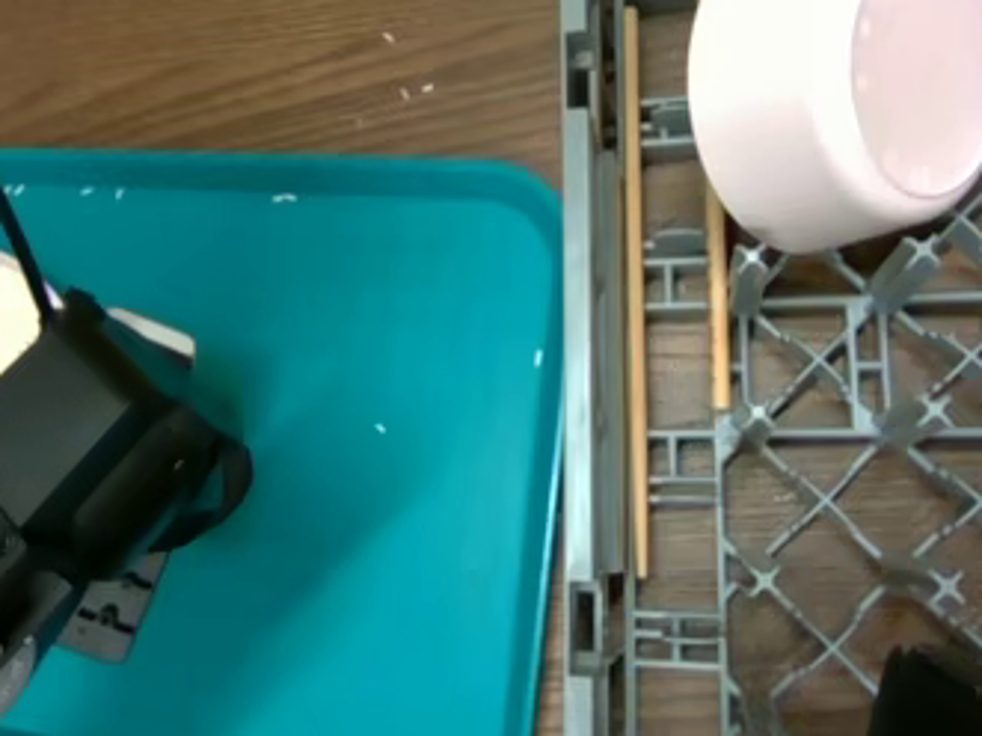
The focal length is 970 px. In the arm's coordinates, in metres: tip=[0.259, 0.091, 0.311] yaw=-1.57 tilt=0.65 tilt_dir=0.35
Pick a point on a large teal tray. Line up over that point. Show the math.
Large teal tray: pixel (310, 713)
Spot straight below the gripper: (608, 565)
Offset right in the picture ≈ -0.138 m
Offset up in the picture ≈ -0.070 m
Picture right, in the arm's axes = (cos(yaw), sin(yaw)) = (cos(-1.57), sin(-1.57)) = (0.001, -1.000)
Picture up, in the arm's axes = (-sin(yaw), cos(yaw)) = (1.000, 0.001)
Move = offset right · picture right + offset up · picture up = -0.138 · (0.001, -1.000) + (-0.070) · (1.000, 0.001) = (-0.070, 0.138) m
Goal = tip + move = (0.259, 0.091) + (-0.070, 0.138) = (0.189, 0.229) m
Length of the move = √((-0.070)² + 0.138²) = 0.155 m
Lined up to begin with (within 0.02 m)? 0.155 ≥ 0.02, so no
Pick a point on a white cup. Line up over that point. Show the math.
White cup: pixel (844, 34)
Spot straight below the gripper: (608, 565)
Offset right in the picture ≈ 0.077 m
Offset up in the picture ≈ 0.158 m
Picture right, in the arm's axes = (cos(yaw), sin(yaw)) = (cos(-1.57), sin(-1.57)) = (0.001, -1.000)
Picture up, in the arm's axes = (-sin(yaw), cos(yaw)) = (1.000, 0.001)
Move = offset right · picture right + offset up · picture up = 0.077 · (0.001, -1.000) + 0.158 · (1.000, 0.001) = (0.158, -0.077) m
Goal = tip + move = (0.259, 0.091) + (0.158, -0.077) = (0.417, 0.014) m
Length of the move = √(0.158² + (-0.077)²) = 0.176 m
Lined up to begin with (within 0.02 m)? 0.176 ≥ 0.02, so no
